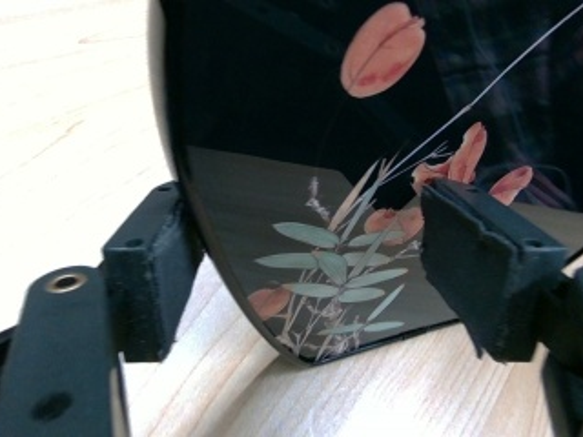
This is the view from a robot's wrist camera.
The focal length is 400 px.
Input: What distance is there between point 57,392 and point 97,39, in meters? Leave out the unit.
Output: 0.249
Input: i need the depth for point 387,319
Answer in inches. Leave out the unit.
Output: 5.6
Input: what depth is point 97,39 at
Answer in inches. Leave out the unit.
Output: 9.5
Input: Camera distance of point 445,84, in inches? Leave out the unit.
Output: 3.2
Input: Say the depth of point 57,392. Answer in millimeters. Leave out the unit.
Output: 50
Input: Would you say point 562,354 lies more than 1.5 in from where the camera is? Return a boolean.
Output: True
